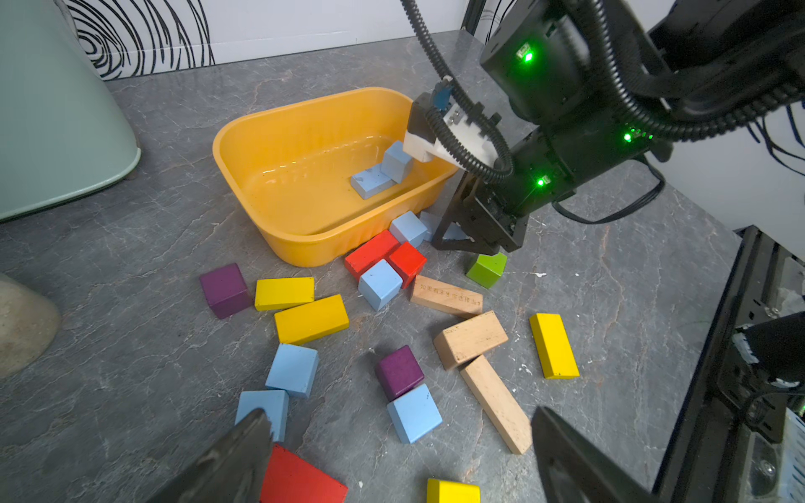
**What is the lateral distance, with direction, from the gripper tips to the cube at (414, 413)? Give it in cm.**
right: 1.1 centimetres

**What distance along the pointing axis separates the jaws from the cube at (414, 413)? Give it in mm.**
78 millimetres

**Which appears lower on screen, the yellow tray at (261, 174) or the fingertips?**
the fingertips

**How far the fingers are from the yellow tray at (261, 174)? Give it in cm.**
31.5 centimetres

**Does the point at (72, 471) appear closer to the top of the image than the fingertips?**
no

